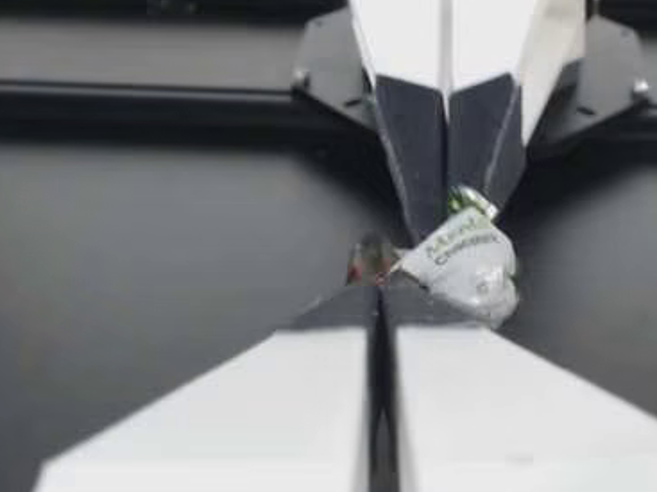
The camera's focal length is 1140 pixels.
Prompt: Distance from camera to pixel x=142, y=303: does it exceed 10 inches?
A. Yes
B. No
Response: A.

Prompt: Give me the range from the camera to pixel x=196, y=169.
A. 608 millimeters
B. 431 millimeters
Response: A.

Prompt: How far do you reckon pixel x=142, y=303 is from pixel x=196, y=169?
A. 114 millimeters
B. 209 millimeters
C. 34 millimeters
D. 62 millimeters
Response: A.

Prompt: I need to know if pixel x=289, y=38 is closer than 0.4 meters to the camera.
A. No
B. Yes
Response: A.

